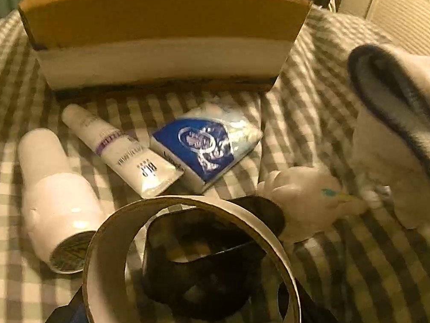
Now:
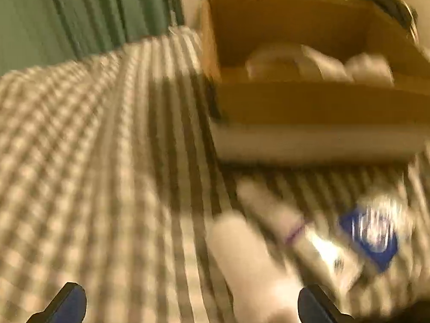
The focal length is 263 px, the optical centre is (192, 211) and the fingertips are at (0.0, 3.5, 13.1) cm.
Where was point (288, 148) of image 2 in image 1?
[115, 68]
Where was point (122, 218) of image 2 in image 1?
out of view
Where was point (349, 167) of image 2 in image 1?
[191, 89]
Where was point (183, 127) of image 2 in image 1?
[32, 70]
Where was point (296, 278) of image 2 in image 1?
[104, 186]
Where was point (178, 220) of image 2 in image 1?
[4, 146]
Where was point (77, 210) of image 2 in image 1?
out of view
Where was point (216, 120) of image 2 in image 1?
[36, 48]
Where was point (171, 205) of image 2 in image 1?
[0, 134]
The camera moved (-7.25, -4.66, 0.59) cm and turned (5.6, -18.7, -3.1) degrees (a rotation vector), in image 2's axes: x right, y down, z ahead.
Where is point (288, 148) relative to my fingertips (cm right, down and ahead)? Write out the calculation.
Same point in image 1: (115, 68)
Lens distortion: too large to triangulate
Estimated depth ~ 18.7 cm
Right of the camera ~ 7.3 cm
Down from the camera ~ -4.8 cm
From the fingertips = (right, down, depth) - fingertips = (7.3, -4.8, 18.7) - (0.0, 3.5, 13.1) = (7.3, -8.3, 5.6) cm
Between the fingers? no
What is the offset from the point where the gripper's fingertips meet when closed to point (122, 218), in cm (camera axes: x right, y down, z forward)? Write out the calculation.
Same point in image 1: out of view, so can't triangulate
Estimated depth ~ 16.2 cm
Right of the camera = (x - centre x) * depth / focal length = (122 - 192) * 16.2 / 263 = -4.3 cm
Down from the camera = (y - centre y) * depth / focal length = (218 - 211) * 16.2 / 263 = 0.4 cm
From the fingertips = (right, down, depth) - fingertips = (-4.3, 0.4, 16.2) - (0.0, 3.5, 13.1) = (-4.3, -3.1, 3.1) cm
Between the fingers? no
